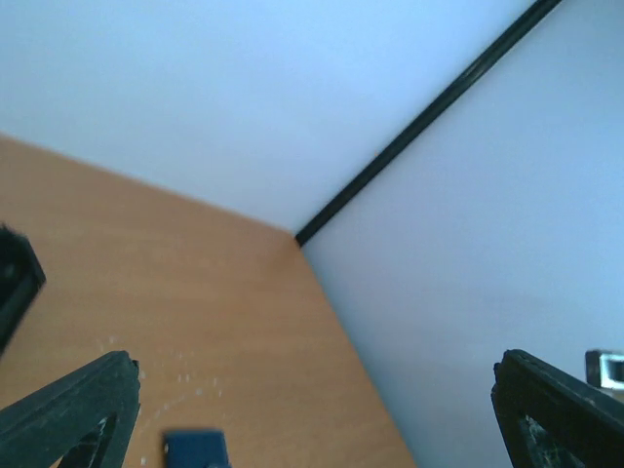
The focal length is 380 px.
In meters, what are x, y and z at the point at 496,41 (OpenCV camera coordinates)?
(0.444, -0.458, 0.892)

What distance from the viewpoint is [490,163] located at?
2.823ft

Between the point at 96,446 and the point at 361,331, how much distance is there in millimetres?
914

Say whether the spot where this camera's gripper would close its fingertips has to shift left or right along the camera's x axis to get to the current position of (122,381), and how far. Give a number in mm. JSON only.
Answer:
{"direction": "left", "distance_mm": 47}

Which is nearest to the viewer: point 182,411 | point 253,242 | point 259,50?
point 182,411

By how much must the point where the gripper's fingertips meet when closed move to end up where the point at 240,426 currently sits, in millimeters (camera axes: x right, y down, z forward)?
(-97, 231, 432)

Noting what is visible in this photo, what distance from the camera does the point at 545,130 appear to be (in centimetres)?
80.4

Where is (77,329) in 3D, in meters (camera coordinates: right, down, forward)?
(-0.281, 0.114, 0.458)

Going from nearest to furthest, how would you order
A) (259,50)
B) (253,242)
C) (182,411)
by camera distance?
1. (182,411)
2. (259,50)
3. (253,242)

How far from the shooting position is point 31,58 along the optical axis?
534mm

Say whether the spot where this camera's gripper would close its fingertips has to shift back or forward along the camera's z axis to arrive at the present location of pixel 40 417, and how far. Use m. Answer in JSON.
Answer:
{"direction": "back", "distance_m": 0.029}

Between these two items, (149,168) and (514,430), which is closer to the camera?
(514,430)

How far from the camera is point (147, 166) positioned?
74.6cm

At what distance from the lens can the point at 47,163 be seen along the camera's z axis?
611 mm

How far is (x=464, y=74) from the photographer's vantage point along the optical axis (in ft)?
3.04

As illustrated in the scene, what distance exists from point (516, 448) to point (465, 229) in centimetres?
83.3

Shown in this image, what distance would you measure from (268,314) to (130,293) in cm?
27.9

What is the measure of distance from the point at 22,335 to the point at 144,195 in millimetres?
377

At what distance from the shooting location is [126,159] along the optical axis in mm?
714

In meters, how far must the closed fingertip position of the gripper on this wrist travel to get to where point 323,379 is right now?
0.68

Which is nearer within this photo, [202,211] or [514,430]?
[514,430]

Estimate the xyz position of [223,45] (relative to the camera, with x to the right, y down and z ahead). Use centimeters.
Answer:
(-14.2, -31.6, 63.1)

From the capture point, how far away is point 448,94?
0.94 m

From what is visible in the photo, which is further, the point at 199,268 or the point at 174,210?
the point at 174,210

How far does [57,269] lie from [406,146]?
0.82 m

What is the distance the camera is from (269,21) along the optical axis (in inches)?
25.00

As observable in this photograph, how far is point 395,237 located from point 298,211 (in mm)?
273
